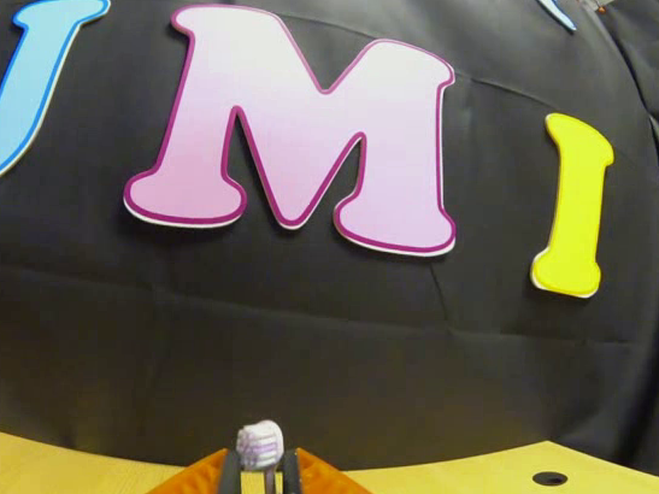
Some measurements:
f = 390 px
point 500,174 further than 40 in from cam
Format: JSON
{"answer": false}
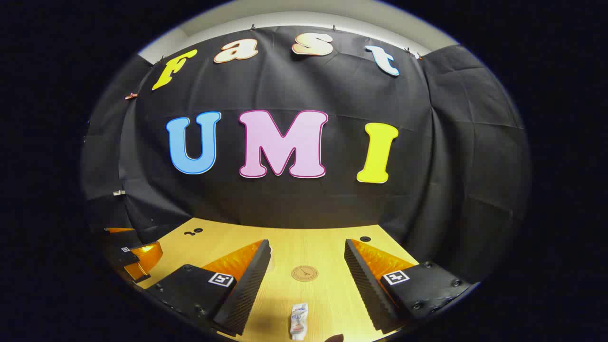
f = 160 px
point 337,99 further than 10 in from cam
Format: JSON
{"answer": true}
